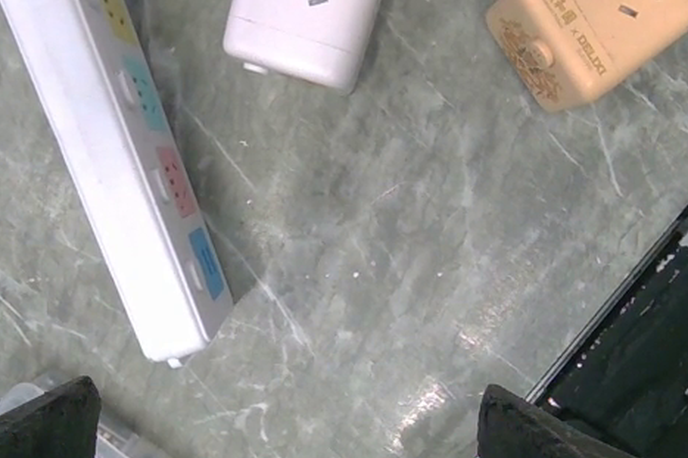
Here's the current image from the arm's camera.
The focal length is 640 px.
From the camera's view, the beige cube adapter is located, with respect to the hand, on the right.
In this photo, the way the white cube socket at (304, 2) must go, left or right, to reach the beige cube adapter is right.
